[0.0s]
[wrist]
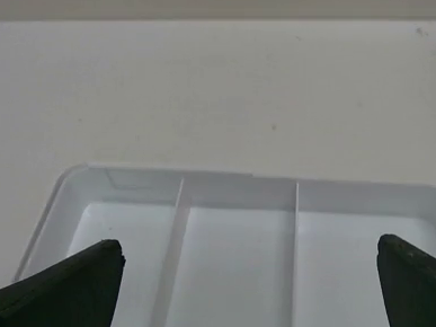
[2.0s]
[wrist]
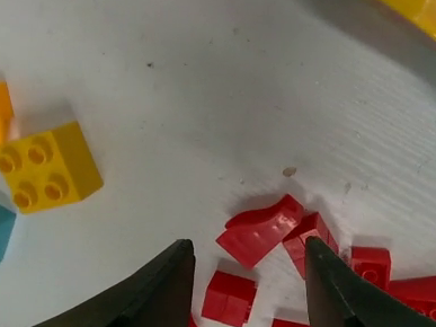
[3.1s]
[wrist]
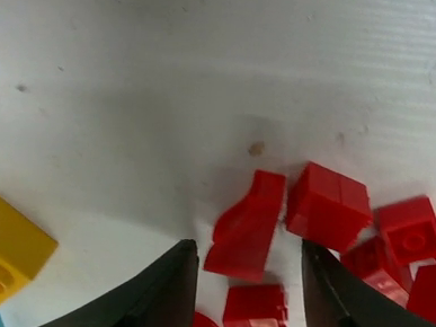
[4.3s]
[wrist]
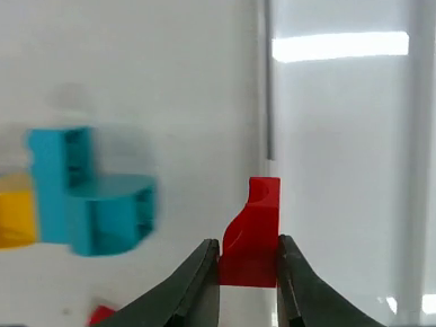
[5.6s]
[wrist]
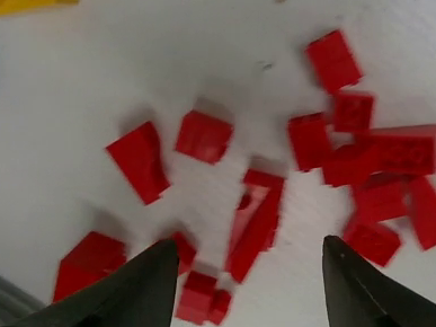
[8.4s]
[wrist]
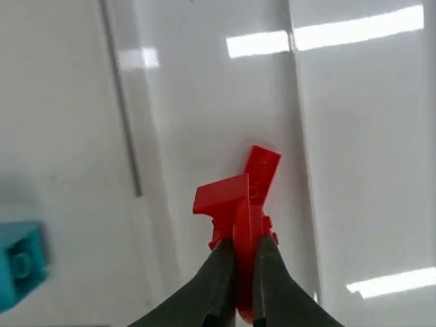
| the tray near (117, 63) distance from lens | 0.25m |
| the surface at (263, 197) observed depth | 0.24m |
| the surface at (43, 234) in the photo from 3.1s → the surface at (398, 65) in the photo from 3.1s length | 0.13m |
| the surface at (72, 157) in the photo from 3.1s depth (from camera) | 0.15m |
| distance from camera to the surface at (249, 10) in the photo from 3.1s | 0.11m |
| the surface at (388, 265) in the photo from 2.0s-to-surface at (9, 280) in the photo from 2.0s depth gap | 0.07m |
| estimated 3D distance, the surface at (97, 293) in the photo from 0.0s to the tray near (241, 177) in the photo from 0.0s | 0.20m |
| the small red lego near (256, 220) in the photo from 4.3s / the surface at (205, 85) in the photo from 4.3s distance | 0.14m |
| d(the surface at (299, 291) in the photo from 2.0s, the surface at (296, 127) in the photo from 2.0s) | 0.08m |
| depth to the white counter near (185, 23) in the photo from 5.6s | 0.19m |
